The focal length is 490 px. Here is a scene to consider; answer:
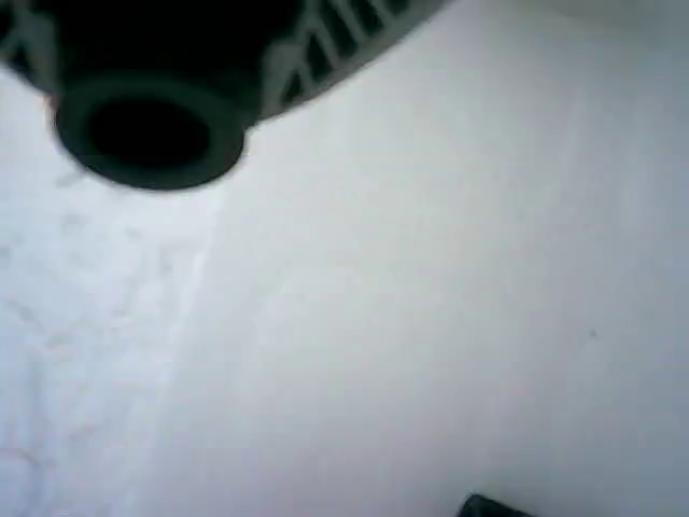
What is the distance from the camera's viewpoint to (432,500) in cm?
26.5

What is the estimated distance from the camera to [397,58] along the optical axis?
0.242 metres

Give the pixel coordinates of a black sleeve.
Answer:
(151, 135)

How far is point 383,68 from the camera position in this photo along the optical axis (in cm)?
24.2
